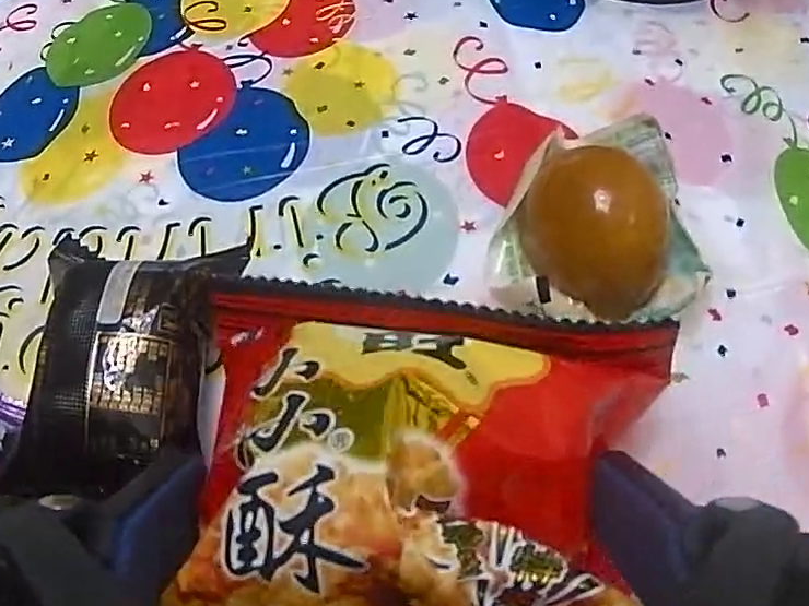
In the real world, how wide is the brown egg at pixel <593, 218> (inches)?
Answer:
1.6 inches
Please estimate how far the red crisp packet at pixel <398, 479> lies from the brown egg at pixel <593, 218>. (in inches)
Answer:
4.0 inches
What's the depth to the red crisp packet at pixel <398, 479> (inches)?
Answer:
4.5 inches
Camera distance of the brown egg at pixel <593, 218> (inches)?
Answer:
7.7 inches
